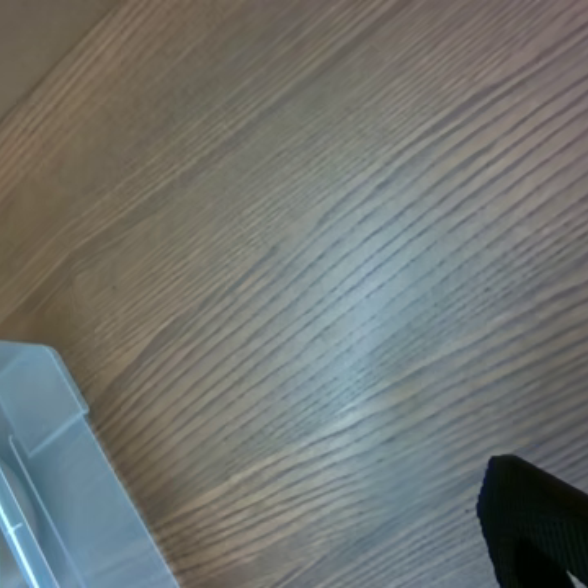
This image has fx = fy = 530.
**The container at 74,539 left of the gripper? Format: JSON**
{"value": true}

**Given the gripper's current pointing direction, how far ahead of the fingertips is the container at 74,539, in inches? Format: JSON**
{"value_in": 9.2}

